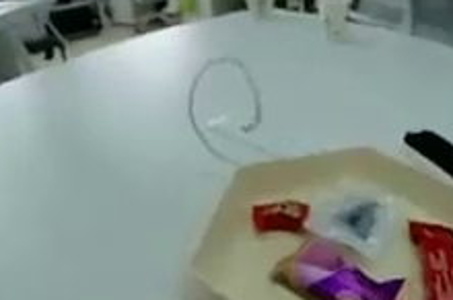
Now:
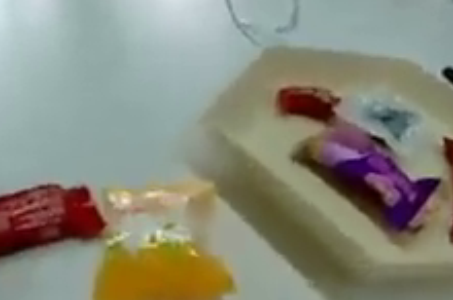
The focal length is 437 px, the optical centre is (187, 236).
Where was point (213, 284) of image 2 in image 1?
out of view
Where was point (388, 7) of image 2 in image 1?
[345, 61]
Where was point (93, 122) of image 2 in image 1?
[93, 268]
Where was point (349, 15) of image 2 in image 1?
[309, 89]
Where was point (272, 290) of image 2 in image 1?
out of view
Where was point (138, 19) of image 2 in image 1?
[114, 138]
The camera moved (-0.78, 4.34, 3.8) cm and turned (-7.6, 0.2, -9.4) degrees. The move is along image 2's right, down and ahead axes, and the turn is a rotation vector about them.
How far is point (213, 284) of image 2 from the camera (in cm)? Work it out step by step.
Same point in image 1: out of view, so can't triangulate
Estimated depth ≈ 16.4 cm
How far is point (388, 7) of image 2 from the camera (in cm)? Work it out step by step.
Same point in image 1: (345, 61)
Lens distortion: too large to triangulate
Estimated depth ≈ 52.5 cm
